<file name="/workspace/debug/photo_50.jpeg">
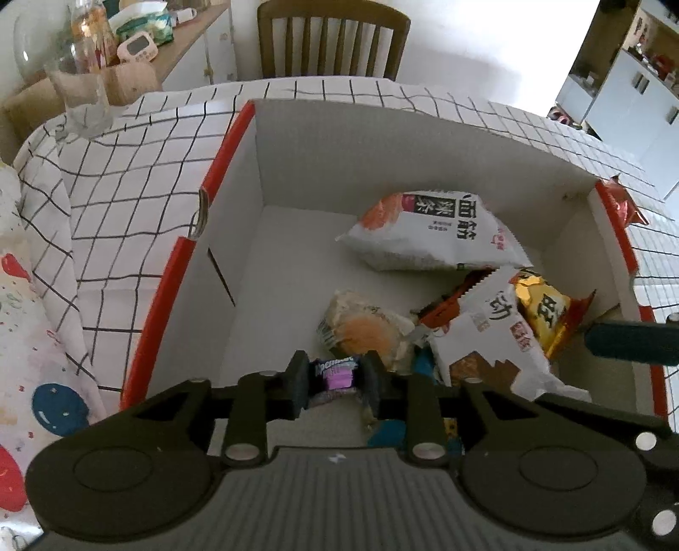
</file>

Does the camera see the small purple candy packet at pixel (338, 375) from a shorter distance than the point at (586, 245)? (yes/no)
Yes
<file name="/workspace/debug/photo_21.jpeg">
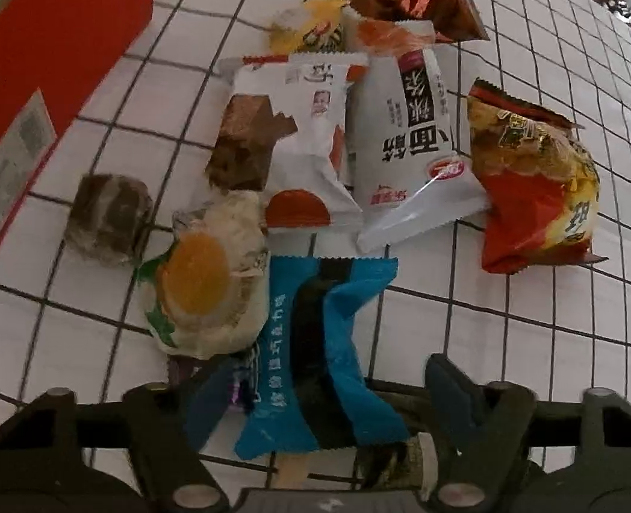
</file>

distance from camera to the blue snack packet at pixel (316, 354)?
6.0 inches
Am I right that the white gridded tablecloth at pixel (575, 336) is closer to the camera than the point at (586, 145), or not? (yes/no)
Yes
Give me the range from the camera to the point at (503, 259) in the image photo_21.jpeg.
7.9 inches
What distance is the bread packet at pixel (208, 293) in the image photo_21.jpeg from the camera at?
6.3 inches
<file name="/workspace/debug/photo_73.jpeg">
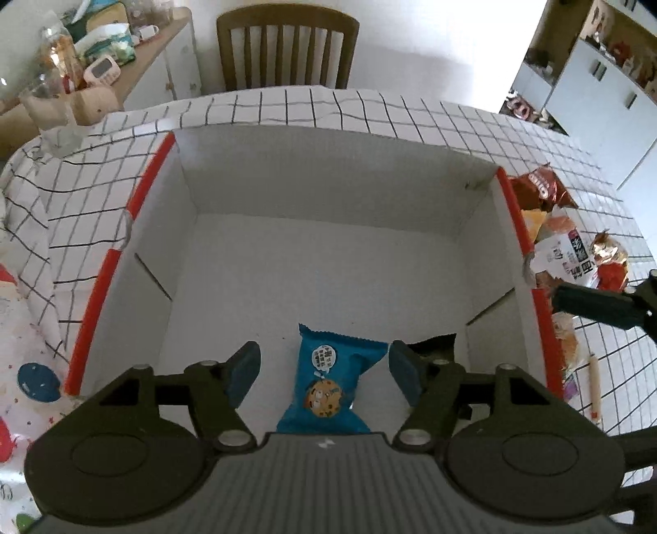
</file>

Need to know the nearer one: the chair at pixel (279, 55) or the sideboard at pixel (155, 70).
The sideboard
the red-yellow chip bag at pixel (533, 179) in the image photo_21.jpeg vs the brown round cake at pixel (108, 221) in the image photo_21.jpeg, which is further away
The red-yellow chip bag
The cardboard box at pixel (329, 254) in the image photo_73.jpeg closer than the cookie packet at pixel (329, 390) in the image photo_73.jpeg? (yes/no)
No
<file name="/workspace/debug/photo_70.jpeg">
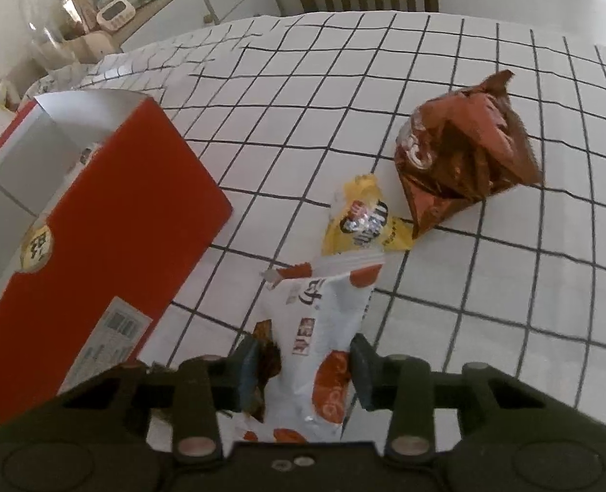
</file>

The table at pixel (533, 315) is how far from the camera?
6.2 inches
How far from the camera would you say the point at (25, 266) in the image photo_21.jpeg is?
6.7 inches
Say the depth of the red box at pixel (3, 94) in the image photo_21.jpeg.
5.1 inches
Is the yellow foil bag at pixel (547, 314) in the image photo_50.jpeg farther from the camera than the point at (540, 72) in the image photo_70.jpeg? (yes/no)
No
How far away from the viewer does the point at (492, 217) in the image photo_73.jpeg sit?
8.7 inches
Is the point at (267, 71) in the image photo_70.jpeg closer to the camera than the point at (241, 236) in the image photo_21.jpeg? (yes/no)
No
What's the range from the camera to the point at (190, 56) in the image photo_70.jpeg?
16.1 inches
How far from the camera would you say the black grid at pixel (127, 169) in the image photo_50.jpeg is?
10.9 inches
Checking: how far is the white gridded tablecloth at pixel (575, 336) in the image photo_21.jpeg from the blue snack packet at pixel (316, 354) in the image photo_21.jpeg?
7.0 inches
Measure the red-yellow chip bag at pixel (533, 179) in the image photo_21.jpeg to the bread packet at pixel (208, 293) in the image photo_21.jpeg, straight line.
6.3 inches
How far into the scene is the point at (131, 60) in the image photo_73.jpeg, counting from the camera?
17.1 inches
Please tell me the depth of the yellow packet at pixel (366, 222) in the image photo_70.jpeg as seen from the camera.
7.1 inches
